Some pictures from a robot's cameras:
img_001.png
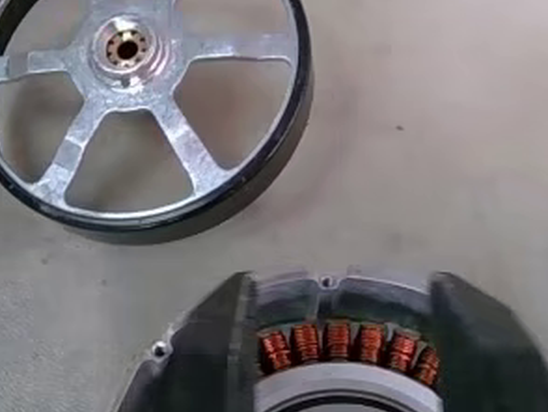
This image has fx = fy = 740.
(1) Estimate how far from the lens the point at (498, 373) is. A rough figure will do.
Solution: about 8 centimeters
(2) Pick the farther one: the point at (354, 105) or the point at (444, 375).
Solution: the point at (354, 105)
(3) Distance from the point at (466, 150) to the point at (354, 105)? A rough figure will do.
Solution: about 3 centimeters
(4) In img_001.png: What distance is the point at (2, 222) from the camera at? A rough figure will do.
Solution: about 17 centimeters
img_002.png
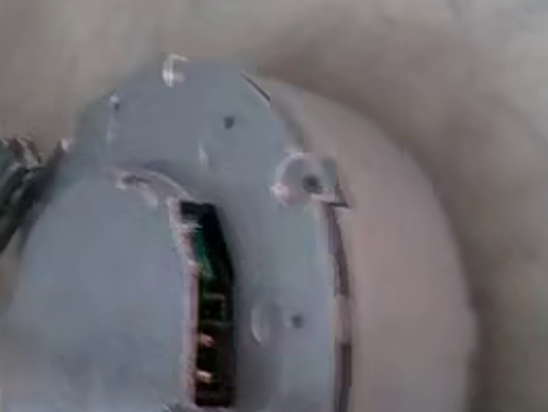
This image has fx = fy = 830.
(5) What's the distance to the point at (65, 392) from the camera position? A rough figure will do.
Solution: about 13 centimeters
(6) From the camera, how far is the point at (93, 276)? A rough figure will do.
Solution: about 13 centimeters
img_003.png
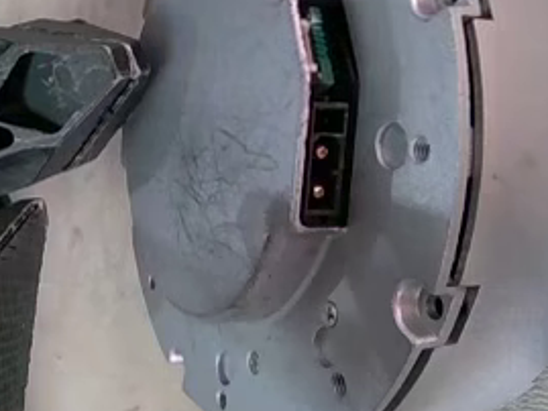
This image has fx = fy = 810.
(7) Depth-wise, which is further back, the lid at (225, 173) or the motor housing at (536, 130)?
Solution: the lid
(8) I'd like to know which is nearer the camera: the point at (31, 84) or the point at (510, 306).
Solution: the point at (510, 306)
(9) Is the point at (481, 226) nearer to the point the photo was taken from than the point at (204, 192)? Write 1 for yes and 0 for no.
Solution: 1
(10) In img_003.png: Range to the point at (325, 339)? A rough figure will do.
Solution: about 10 centimeters
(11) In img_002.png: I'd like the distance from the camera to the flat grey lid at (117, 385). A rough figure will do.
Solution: about 12 centimeters
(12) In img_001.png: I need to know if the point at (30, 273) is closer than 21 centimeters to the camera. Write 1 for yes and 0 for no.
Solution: 1
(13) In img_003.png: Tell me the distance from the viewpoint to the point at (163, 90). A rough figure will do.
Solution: about 13 centimeters
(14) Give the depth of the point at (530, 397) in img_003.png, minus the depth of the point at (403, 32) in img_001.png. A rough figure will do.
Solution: -9 centimeters
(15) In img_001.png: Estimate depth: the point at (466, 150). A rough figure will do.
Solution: about 19 centimeters
